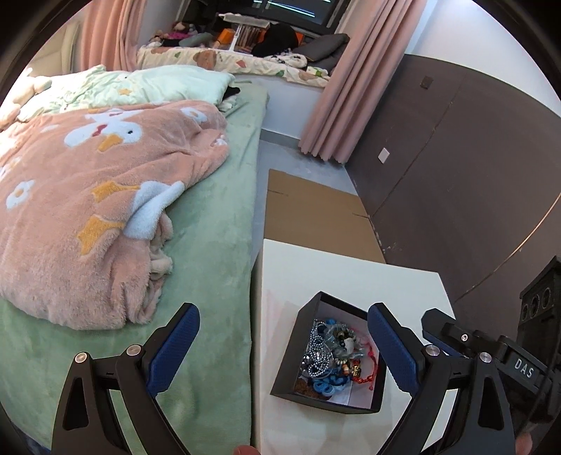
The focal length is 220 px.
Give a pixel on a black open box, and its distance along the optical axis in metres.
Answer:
(291, 357), 0.198 metres

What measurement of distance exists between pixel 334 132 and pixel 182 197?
4.629 feet

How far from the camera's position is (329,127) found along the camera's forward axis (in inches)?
53.96

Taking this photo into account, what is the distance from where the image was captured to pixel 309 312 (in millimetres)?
224

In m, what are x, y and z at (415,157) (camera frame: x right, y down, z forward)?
(0.731, -0.472, 0.952)

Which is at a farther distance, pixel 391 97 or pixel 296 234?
pixel 391 97

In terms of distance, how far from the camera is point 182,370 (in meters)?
0.176

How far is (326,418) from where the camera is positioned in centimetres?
18.5

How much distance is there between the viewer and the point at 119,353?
0.518ft

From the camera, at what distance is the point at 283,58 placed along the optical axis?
1199 millimetres

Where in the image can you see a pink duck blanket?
(88,196)

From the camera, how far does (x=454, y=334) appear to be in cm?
10.1

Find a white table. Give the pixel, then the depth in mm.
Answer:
[351, 277], 339 mm

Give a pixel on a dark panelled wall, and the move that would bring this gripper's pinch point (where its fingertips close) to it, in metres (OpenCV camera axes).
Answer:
(456, 158), offset (0.791, -0.425, 0.555)

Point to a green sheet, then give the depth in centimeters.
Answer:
(217, 245), 29.7 centimeters

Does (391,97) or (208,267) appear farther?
(391,97)

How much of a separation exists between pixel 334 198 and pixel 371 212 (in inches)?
10.26

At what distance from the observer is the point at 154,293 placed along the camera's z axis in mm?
213

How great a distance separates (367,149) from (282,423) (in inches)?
66.06

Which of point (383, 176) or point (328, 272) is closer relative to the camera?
point (328, 272)

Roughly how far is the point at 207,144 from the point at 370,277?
0.441m

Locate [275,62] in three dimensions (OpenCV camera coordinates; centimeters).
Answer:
(-5.2, -135.4, 118.6)
